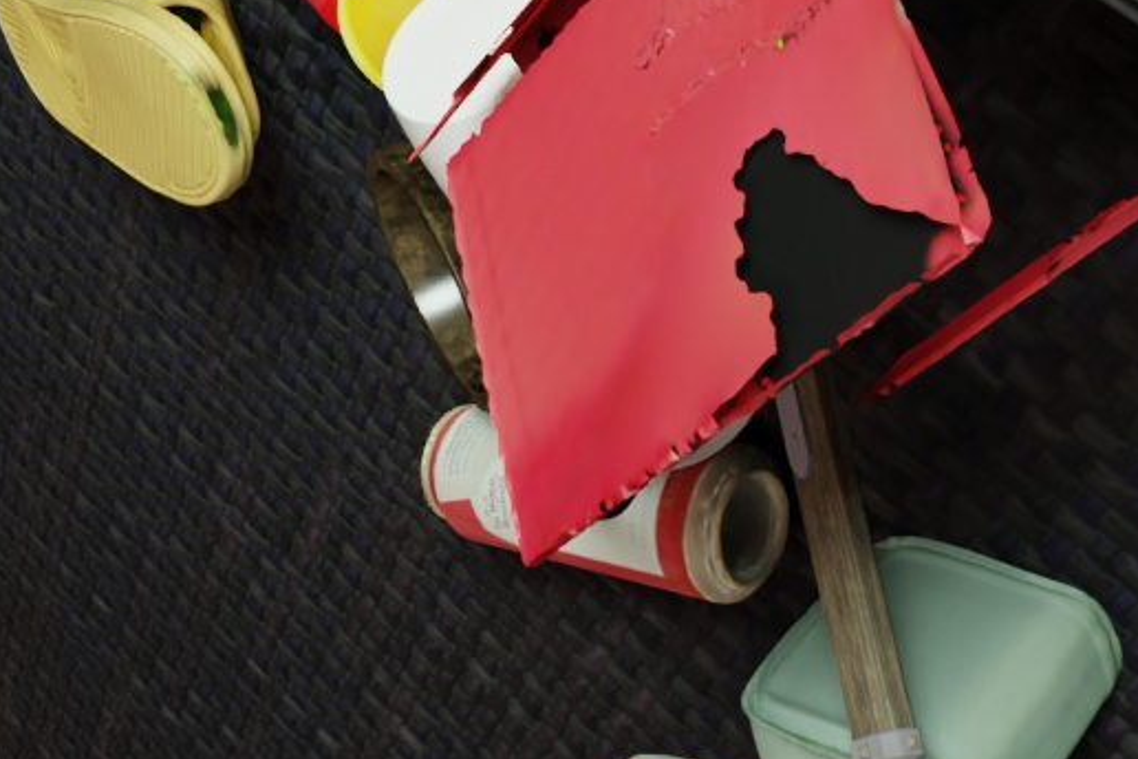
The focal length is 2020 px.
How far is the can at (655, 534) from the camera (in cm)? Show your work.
Edges: (419, 476), (791, 528)
Real size ≈ 16.5 cm
Apparent size = √((791 − 419)² + (528 − 476)²) = 376 px
Distance = focal length × real size / apparent size = 2020 × 16.5 / 376 = 88.6 cm
